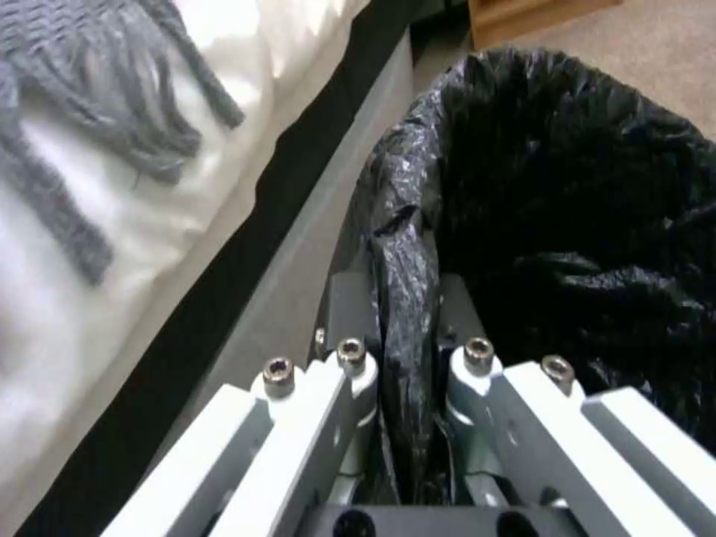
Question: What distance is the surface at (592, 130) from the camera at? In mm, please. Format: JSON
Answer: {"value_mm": 163}

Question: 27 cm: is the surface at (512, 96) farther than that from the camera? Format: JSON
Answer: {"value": false}

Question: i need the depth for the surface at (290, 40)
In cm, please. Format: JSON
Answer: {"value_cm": 40.2}

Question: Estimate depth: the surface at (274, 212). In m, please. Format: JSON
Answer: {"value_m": 0.459}

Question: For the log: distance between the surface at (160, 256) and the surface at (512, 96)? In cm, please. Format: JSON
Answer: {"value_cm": 24.5}

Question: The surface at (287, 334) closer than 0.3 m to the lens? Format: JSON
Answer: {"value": false}

